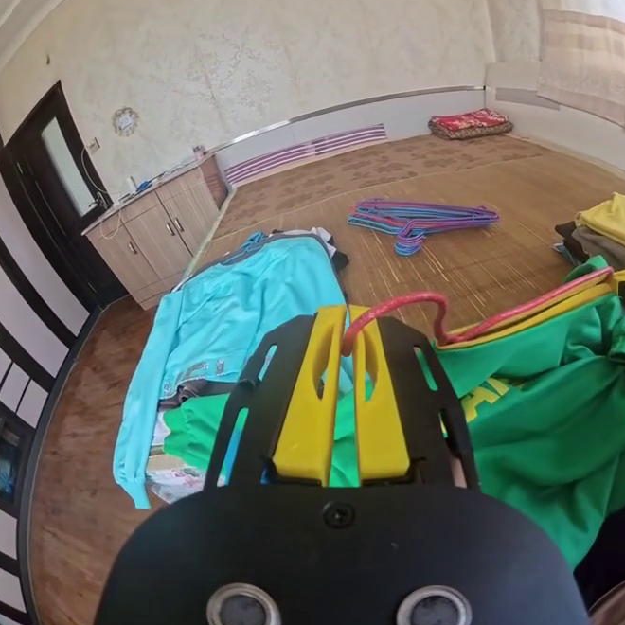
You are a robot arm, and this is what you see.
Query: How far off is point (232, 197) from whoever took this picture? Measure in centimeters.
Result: approximately 200.0 cm
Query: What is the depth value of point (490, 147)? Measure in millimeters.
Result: approximately 1355 mm
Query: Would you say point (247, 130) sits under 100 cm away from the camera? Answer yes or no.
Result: no
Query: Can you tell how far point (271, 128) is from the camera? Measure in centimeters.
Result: approximately 193.5 cm
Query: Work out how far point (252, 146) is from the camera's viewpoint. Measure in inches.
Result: approximately 79.5 in
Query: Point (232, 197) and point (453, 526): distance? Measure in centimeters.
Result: approximately 228.8 cm
